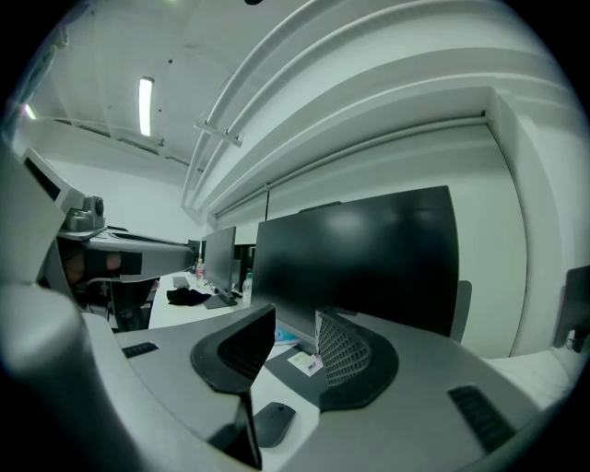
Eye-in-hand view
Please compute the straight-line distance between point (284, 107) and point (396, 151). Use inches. Around 34.4 inches
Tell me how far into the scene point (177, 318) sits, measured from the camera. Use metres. Around 0.451 metres
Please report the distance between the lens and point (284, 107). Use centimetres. Around 84.9 centimetres
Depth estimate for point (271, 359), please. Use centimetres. Around 32.0 centimetres
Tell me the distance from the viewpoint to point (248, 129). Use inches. Around 48.9 inches
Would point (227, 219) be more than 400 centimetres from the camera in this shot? No
